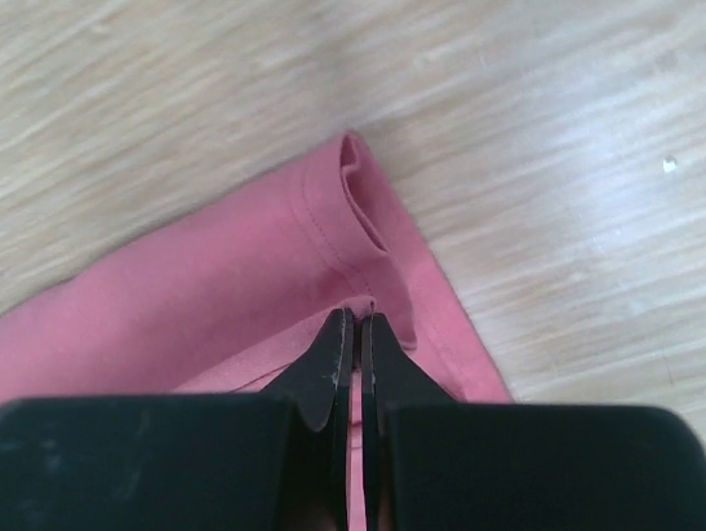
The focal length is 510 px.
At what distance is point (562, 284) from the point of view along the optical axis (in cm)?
19.7

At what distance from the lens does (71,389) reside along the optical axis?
0.241m

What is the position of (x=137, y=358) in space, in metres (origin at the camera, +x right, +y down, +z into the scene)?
(-0.096, 0.041, 0.228)

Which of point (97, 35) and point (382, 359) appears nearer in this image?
point (382, 359)

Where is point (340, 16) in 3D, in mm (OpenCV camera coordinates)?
(-5, -89, 180)

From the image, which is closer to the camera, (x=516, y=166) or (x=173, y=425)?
(x=173, y=425)

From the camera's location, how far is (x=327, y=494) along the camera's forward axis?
0.060 m

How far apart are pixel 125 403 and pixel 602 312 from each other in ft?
0.653

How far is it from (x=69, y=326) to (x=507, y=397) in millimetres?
197

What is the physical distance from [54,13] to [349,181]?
0.436 feet

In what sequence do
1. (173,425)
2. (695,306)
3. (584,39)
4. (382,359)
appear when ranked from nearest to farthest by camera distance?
(173,425) < (382,359) < (584,39) < (695,306)

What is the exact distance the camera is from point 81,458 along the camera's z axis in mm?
33

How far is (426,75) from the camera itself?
0.593 feet

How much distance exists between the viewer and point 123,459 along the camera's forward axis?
3.3cm

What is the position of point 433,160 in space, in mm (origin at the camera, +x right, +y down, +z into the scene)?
(30, -39, 190)

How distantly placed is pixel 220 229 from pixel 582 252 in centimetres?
14.1

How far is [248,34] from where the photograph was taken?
18.8 cm

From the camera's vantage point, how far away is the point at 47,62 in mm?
205

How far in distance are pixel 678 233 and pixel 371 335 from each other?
135 millimetres

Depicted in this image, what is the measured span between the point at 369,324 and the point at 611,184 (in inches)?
4.47

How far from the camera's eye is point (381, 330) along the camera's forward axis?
0.124 metres

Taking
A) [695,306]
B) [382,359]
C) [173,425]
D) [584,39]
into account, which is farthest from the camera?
[695,306]

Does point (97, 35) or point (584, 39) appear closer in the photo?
point (584, 39)
